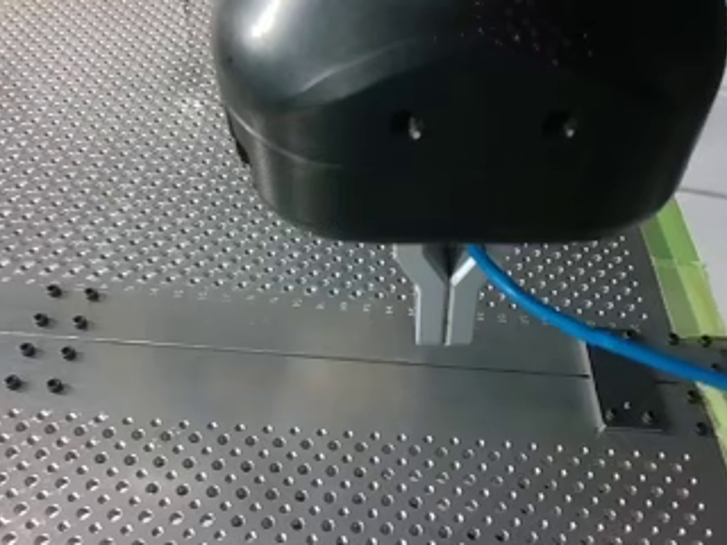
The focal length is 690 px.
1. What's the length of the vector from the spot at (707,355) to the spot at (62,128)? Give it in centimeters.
~65.9 centimeters
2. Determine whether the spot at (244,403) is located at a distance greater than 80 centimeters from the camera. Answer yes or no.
No
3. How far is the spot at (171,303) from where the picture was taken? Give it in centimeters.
~58.3 centimeters
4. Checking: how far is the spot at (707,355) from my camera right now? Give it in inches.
~23.1 inches
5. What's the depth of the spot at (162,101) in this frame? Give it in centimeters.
~77.5 centimeters
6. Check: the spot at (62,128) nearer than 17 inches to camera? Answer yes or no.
No
